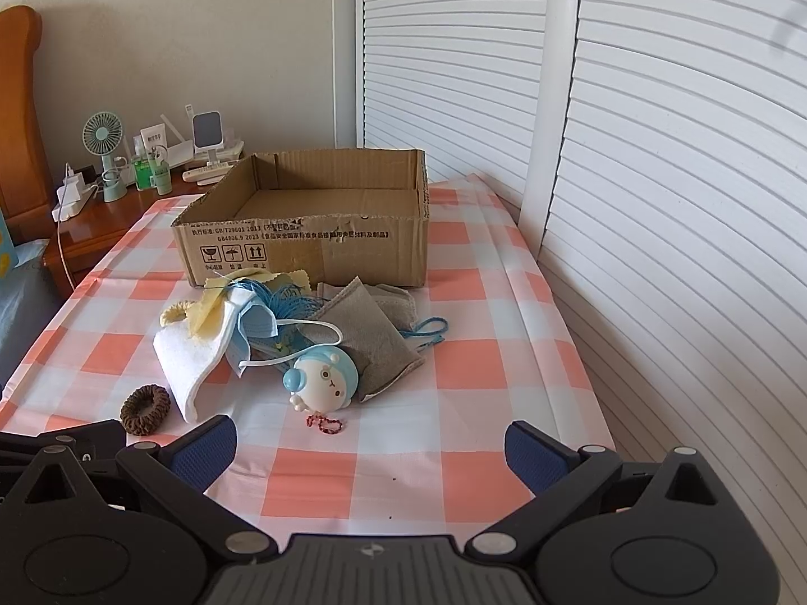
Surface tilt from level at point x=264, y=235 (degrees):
89 deg
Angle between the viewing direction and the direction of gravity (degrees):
53 deg
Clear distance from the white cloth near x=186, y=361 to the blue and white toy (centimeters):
4 centimetres
